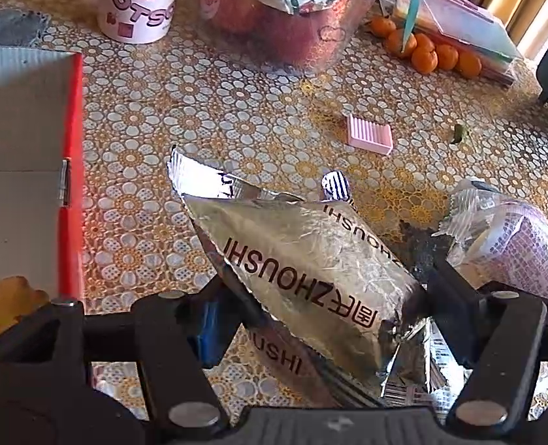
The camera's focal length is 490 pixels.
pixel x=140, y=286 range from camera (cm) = 30.8
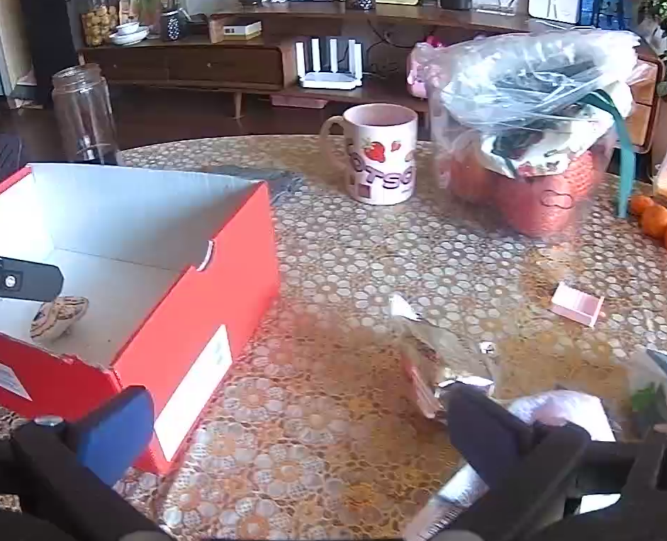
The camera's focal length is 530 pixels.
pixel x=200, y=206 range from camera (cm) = 43.6
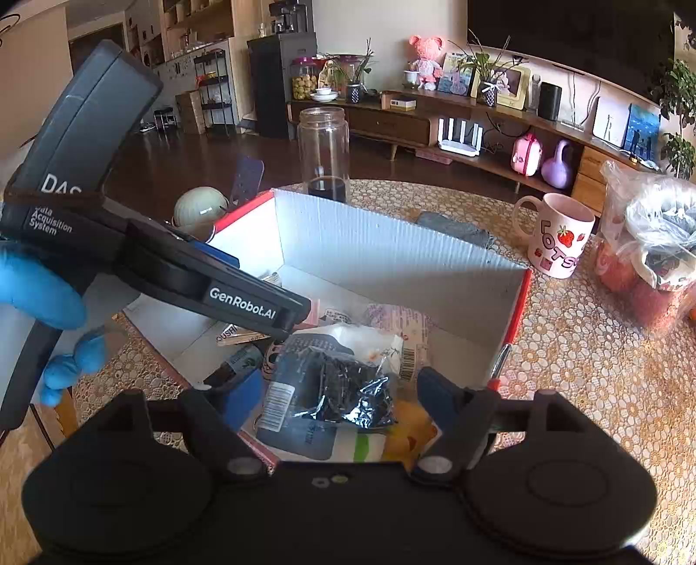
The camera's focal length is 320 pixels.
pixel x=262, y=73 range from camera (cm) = 204.9
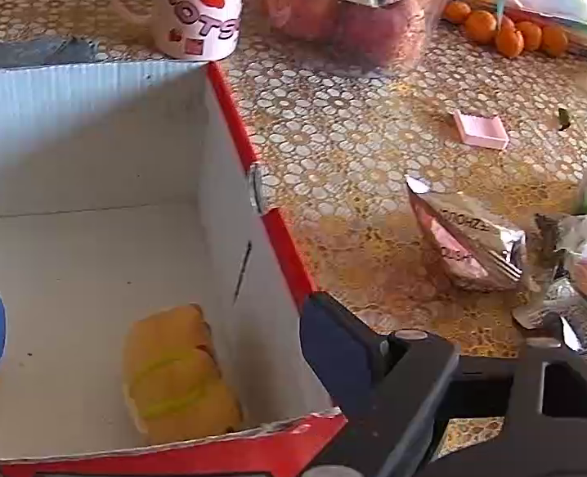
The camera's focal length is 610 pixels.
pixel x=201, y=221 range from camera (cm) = 38.4
